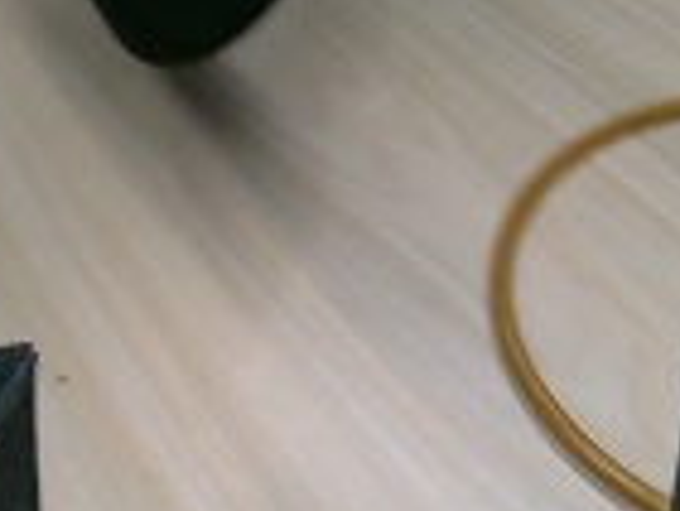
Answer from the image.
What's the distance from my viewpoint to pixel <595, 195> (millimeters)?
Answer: About 297 mm
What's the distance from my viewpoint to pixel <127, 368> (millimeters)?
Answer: About 261 mm
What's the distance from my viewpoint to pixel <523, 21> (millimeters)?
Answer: About 358 mm
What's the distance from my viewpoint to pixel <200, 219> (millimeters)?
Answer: About 298 mm
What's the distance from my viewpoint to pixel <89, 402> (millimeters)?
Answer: About 254 mm
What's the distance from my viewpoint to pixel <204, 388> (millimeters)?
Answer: About 255 mm
